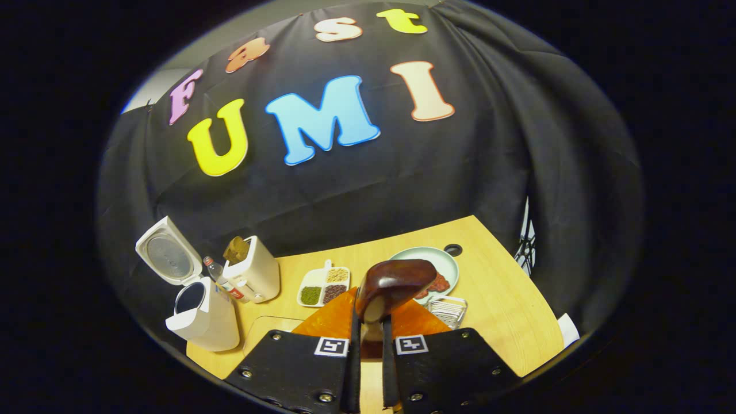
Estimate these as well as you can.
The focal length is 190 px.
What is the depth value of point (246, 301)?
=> It's about 45.3 centimetres away.
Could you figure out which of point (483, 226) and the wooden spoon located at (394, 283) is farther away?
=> That would be point (483, 226).
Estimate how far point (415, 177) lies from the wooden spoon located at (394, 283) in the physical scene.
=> Somewhere around 62.0 centimetres.
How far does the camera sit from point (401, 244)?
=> Close to 56.8 centimetres.
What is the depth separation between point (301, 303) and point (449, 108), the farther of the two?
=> 11.7 centimetres farther.
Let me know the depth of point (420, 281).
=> Roughly 6.9 centimetres from the viewpoint.
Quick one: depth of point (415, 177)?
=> Roughly 64.6 centimetres.
